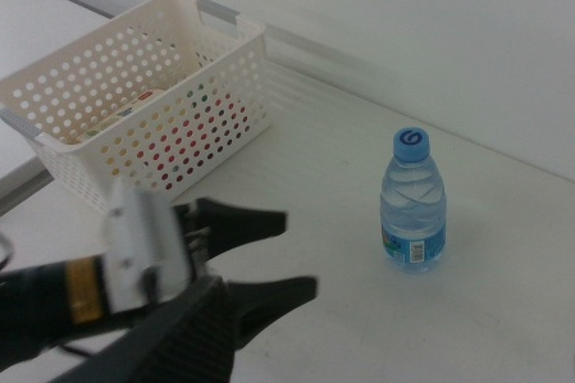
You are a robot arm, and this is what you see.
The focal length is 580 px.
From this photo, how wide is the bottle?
5.9 cm
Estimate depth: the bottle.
51.9 cm
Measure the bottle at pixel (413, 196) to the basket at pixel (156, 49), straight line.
45.0 cm
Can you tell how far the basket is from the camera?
77.5 cm
